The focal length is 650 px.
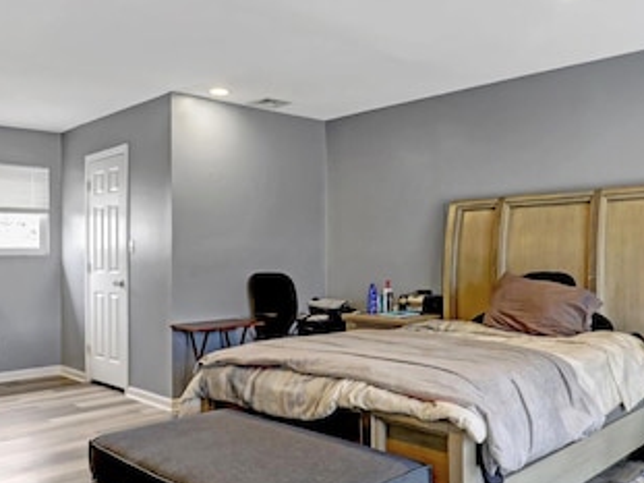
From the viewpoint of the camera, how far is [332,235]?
6.14 m

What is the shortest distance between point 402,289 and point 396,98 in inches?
61.4

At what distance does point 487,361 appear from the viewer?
2.65 meters

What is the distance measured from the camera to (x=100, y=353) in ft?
19.7

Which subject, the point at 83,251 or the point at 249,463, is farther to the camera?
the point at 83,251

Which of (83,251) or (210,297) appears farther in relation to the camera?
(83,251)

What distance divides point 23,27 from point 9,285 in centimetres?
342

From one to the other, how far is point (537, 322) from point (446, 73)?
1933mm

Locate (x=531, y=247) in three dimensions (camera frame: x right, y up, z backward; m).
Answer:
(1.45, -0.05, -4.42)

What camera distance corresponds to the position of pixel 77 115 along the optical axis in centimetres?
599

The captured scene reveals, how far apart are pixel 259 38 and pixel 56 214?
3793 mm

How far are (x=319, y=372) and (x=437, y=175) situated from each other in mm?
2920

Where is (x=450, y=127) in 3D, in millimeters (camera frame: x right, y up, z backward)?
(1022, 879, -5192)

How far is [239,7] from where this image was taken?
11.4ft

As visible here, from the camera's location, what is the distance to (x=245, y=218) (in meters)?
5.59

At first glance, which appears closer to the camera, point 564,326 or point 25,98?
point 564,326

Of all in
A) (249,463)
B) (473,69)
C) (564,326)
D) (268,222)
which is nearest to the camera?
(249,463)

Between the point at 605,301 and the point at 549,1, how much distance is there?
6.03ft

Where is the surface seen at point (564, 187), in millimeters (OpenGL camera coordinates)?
(1668, 359, -4433)

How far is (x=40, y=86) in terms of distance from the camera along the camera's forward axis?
4.99 metres

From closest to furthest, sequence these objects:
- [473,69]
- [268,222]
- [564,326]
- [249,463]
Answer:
[249,463], [564,326], [473,69], [268,222]

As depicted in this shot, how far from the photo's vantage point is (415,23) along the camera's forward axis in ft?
12.1

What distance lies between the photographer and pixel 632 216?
157 inches
